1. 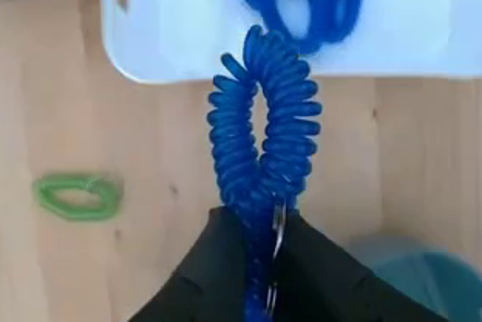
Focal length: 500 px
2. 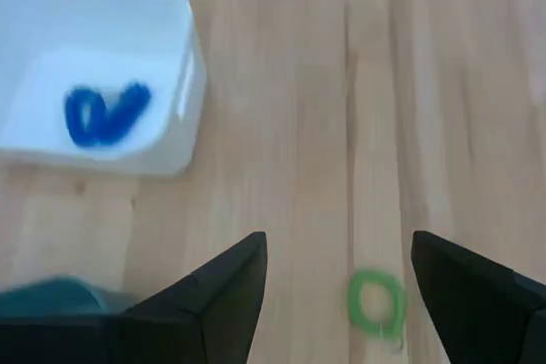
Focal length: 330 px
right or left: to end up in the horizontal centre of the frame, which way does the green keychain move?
Left
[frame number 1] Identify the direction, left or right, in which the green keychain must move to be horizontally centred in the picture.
Right
